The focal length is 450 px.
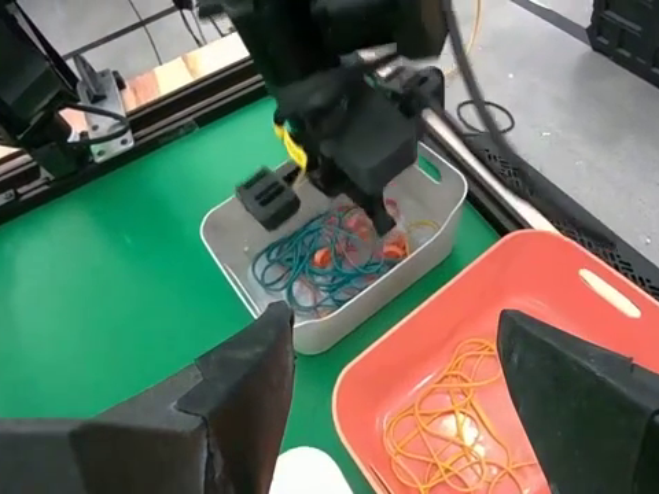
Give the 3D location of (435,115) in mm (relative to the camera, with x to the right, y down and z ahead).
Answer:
(121, -148, 496)

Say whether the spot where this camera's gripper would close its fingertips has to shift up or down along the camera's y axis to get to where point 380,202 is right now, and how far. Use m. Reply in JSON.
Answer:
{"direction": "up", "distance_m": 0.059}

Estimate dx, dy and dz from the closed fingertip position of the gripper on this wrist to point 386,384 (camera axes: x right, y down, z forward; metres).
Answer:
(0.025, 0.084, 0.221)

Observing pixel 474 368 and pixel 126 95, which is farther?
pixel 126 95

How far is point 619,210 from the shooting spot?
1.313 metres

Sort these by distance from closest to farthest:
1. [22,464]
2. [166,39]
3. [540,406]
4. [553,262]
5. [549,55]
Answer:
[22,464] < [540,406] < [553,262] < [549,55] < [166,39]

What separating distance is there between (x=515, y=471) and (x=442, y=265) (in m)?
0.175

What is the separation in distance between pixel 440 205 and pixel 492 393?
178mm

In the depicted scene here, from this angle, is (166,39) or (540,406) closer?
(540,406)

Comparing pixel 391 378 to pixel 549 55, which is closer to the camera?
pixel 391 378

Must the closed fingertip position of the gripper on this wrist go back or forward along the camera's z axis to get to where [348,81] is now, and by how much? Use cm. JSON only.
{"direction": "forward", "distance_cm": 19.0}

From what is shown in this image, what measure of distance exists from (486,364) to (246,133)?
1.278 ft

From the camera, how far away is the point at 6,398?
0.424 m

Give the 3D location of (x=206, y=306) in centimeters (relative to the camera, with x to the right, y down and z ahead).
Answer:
(-11.6, 5.7, 43.2)

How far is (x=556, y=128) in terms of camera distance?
60.52 inches

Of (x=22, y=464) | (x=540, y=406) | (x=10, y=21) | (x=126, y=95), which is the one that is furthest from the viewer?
(x=126, y=95)

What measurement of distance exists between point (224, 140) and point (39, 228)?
239 millimetres

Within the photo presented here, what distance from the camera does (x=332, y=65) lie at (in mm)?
294

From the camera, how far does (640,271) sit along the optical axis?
62.6 centimetres

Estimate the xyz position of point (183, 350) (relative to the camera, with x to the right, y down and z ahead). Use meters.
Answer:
(-0.132, 0.094, 0.411)

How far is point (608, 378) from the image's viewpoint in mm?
67

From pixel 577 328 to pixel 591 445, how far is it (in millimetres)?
309

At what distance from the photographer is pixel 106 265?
1.600 ft

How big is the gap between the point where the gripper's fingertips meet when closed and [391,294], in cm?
27.7

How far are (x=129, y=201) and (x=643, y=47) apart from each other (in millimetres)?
1785

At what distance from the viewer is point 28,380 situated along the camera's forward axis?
0.429 meters

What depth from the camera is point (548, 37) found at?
1.808m
